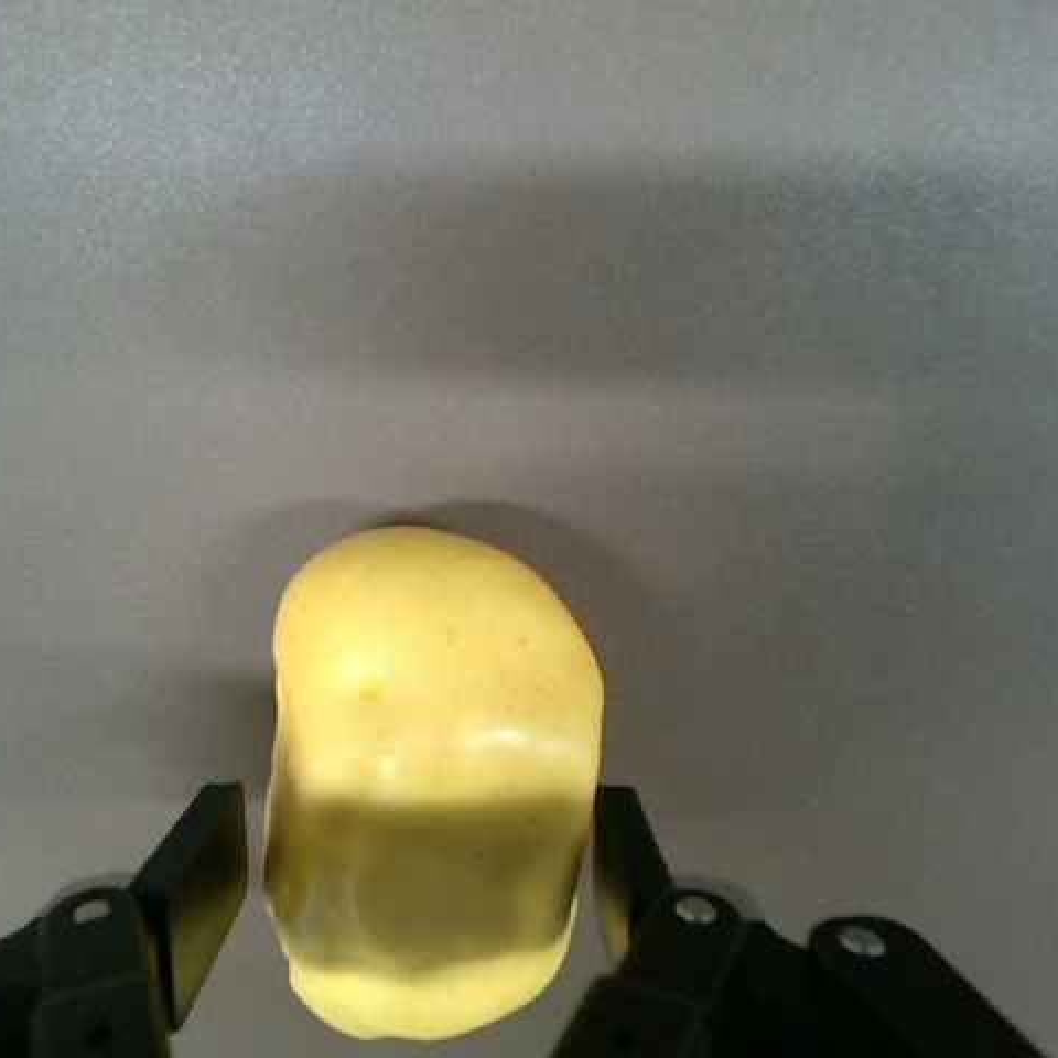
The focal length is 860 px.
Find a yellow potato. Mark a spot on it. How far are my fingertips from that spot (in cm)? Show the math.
Where the fingertips would meet: at (418, 861), depth ≈ 16.4 cm
Yellow potato: at (437, 739), depth ≈ 12.4 cm
Forward = object depth − fingertip depth = 12.4 − 16.4 = -4.0 cm
Right of the fingertips ≈ 0.5 cm
Down from the fingertips ≈ -3.3 cm
Straight-line distance = √(forward² + right² + down²) = √((-4.0)² + 0.5² + (-3.3)²) = 5.2 cm
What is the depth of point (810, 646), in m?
0.157
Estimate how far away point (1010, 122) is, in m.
0.127
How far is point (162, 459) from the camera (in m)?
0.148
